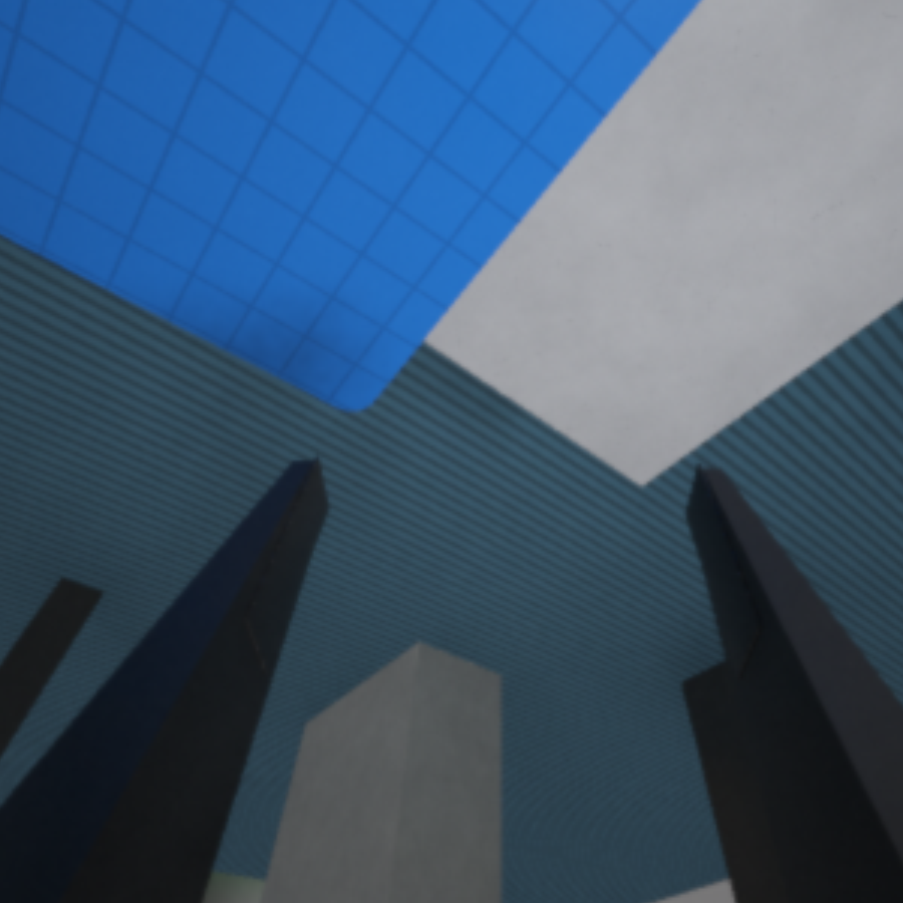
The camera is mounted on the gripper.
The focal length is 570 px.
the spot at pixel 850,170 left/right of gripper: right
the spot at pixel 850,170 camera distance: 28.9 cm
